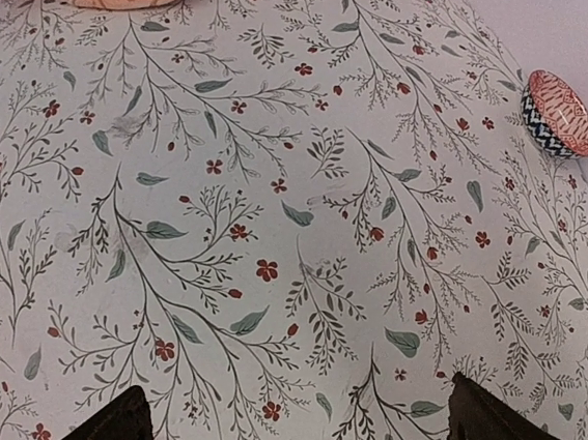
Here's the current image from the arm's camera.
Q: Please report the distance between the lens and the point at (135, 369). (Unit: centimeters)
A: 22.0 cm
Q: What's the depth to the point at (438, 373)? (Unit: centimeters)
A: 25.3 cm
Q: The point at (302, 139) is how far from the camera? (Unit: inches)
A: 11.8 in
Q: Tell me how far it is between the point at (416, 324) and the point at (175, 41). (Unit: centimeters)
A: 34.7 cm
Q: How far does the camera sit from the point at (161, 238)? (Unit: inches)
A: 10.0 in
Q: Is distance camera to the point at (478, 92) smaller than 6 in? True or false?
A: false
